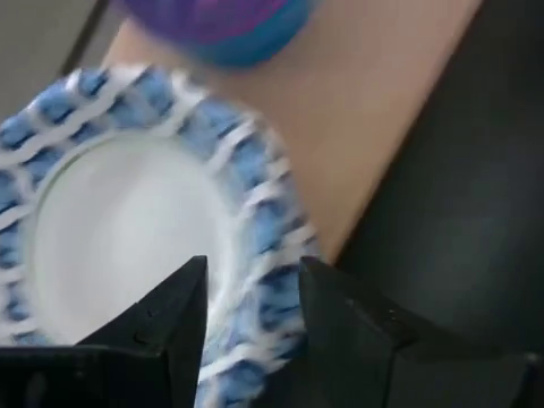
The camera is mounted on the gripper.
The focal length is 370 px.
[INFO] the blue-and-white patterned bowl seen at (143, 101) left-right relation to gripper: Left
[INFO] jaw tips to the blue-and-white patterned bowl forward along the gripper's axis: 0.11 meters
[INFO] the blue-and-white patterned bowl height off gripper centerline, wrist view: 0.04 meters up
